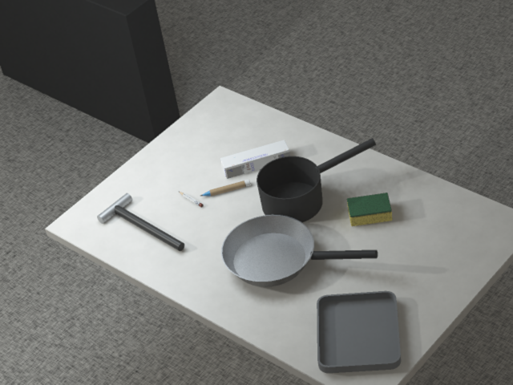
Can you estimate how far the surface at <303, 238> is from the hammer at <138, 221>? 1.5 ft
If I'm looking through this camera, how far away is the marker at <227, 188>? 11.1 ft
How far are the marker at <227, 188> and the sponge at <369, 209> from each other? 1.4 ft
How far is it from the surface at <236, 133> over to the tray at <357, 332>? 2.8 ft
